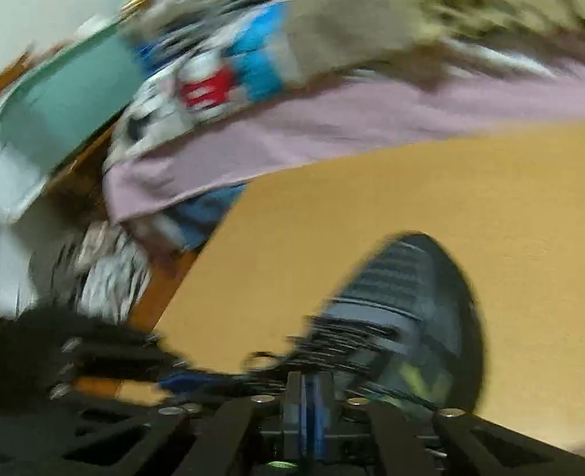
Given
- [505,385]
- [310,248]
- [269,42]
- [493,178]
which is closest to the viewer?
[505,385]

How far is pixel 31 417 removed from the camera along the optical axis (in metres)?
0.140

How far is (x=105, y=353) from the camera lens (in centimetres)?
19.9

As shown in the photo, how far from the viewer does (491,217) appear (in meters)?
0.327

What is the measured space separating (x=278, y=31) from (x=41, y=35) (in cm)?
154.7

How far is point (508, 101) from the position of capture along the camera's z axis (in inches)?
17.00

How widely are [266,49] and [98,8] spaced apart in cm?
169.4

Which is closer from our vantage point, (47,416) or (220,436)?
(220,436)

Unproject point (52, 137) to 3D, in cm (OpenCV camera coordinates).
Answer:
(-73.1, -32.2, 112.5)

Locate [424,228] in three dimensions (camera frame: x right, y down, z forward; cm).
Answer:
(11.5, -1.0, 35.9)

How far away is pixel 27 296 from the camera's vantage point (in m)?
1.158

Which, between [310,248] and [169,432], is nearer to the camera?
[169,432]

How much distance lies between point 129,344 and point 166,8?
0.608 metres

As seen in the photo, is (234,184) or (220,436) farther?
(234,184)

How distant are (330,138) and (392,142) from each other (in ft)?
0.298

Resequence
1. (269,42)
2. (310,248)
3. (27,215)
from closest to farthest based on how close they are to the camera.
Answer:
(310,248), (269,42), (27,215)

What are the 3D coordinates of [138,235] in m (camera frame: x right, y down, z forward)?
(-0.298, -0.009, 0.787)

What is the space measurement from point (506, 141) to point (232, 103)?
0.389 metres

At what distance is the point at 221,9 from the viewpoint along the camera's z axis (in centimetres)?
64.9

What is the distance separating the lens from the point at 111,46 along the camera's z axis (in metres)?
1.249

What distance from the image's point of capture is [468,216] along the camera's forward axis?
34.2 cm

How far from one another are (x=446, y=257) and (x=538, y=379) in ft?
0.320

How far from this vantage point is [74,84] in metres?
1.146
